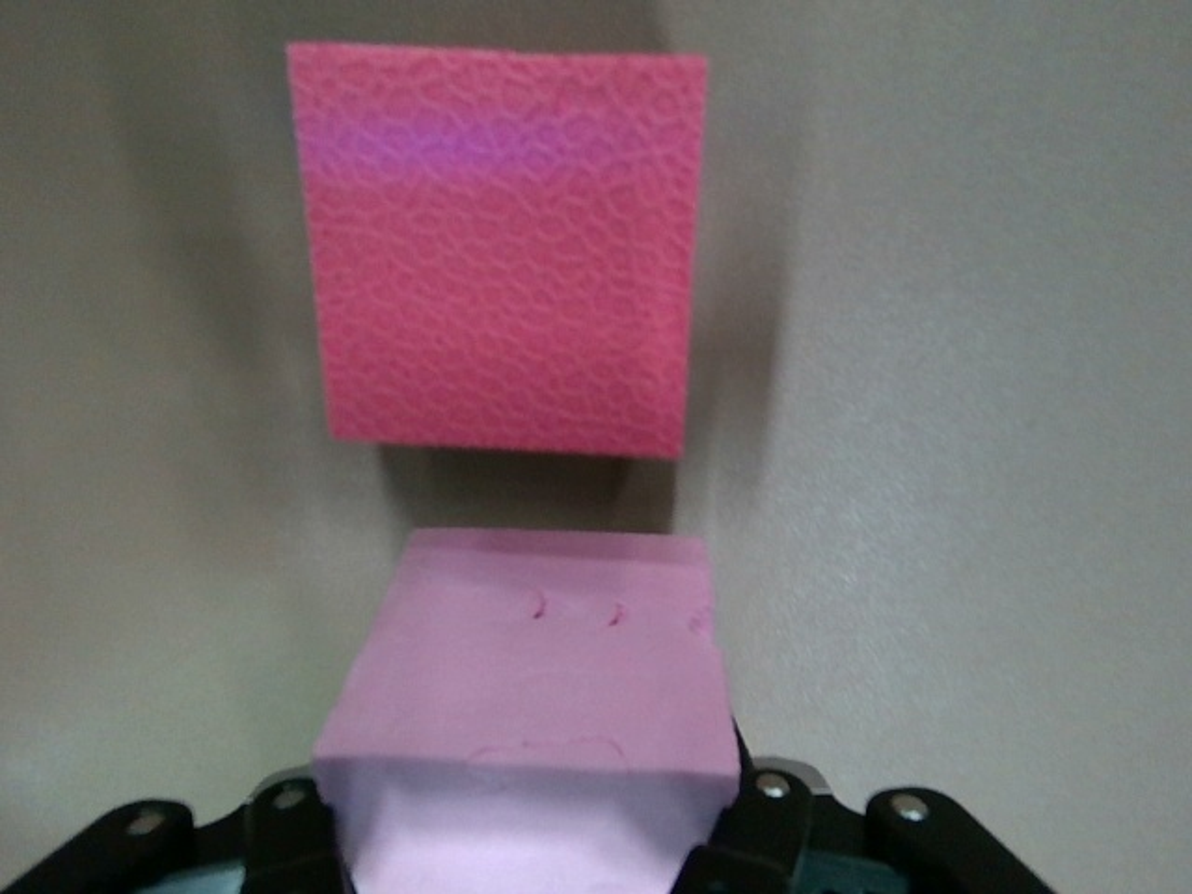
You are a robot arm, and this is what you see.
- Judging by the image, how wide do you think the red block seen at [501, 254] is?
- ~5.8 cm
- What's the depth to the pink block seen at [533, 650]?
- ~11.9 cm
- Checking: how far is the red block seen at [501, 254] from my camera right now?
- ~10.8 cm
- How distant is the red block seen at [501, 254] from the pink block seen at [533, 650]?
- ~6.4 cm
